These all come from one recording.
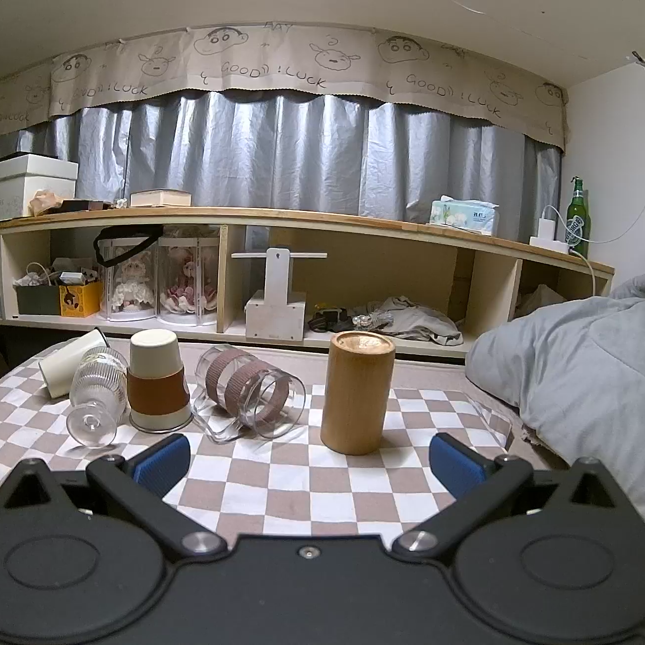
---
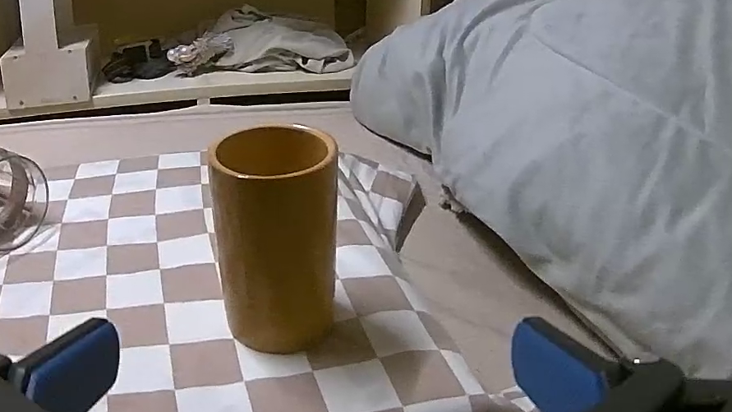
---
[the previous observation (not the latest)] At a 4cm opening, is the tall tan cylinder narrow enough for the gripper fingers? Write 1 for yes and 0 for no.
0
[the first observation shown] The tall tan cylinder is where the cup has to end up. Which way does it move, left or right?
Right.
